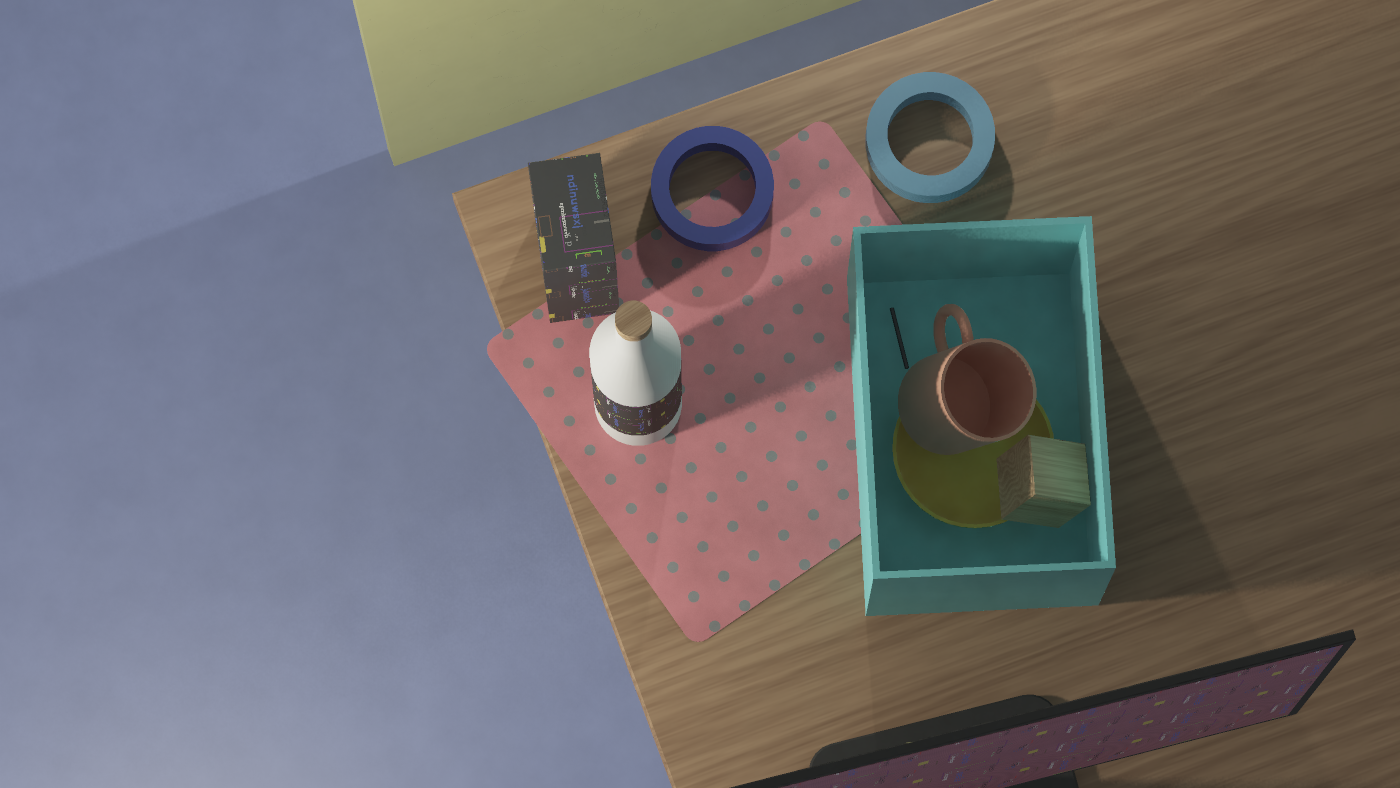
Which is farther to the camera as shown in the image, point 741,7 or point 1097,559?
point 741,7

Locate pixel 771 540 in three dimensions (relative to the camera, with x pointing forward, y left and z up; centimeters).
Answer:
(393.8, -6.2, -12.6)

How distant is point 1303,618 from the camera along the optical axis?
3924 millimetres

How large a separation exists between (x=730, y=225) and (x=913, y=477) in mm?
273

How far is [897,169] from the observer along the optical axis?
3990 mm

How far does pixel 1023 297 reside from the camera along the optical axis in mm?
3984

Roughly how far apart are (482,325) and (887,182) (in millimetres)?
947

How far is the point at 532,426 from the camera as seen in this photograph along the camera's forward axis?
4.83 meters

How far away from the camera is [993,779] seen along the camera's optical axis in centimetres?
367.9

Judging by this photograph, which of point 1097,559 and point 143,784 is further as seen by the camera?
point 143,784

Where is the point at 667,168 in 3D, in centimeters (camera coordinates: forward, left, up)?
(398.9, 2.8, 19.7)

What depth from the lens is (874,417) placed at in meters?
3.96

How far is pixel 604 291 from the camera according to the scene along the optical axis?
390.3 centimetres

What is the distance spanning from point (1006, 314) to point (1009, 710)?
0.35 meters

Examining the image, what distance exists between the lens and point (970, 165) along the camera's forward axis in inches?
157.12

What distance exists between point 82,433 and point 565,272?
3.758ft

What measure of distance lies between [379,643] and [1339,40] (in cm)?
129.3

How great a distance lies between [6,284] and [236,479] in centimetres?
32.7

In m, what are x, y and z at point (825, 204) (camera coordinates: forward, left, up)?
(4.007, -0.110, 0.166)

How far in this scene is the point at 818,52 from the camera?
491.9cm

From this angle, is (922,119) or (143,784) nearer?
(922,119)
